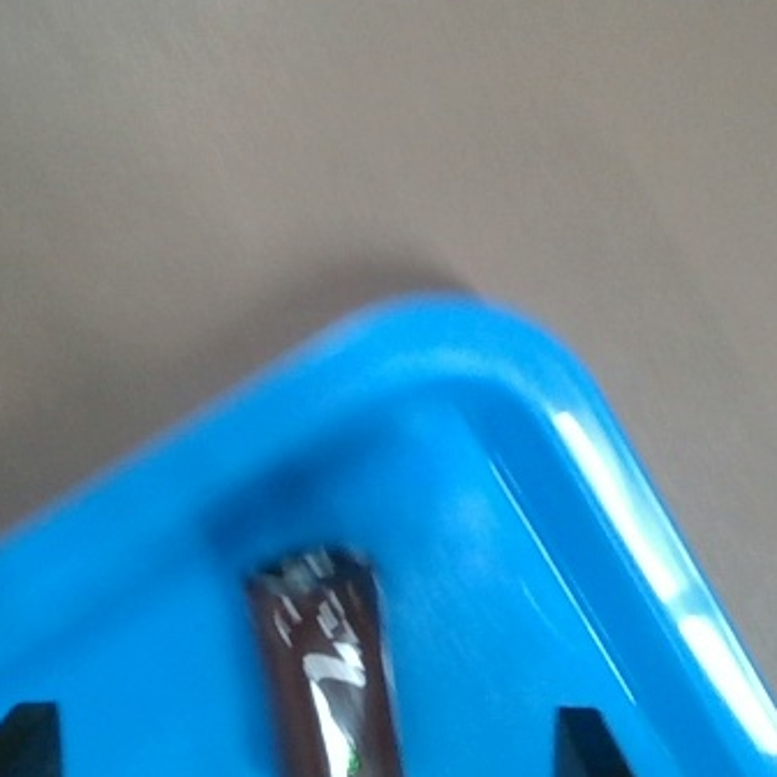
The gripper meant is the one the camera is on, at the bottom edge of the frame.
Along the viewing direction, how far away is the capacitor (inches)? Approx. 7.4 inches
